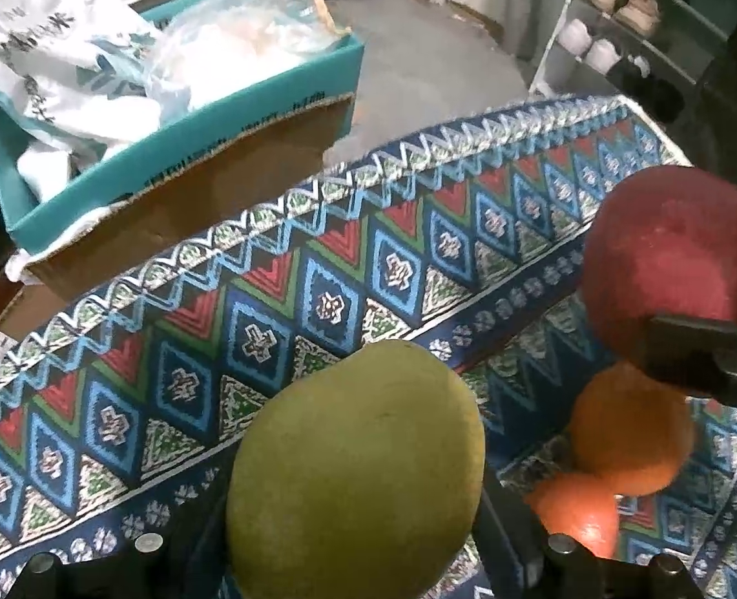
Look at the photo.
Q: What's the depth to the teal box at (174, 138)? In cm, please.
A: 26.3 cm.
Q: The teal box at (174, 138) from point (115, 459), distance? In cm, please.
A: It's about 23.7 cm.
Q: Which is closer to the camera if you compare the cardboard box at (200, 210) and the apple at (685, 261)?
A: The apple is closer to the camera.
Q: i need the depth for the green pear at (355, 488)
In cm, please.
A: Depth: 6.8 cm.
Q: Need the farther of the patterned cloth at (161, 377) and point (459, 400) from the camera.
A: The patterned cloth at (161, 377) is further.
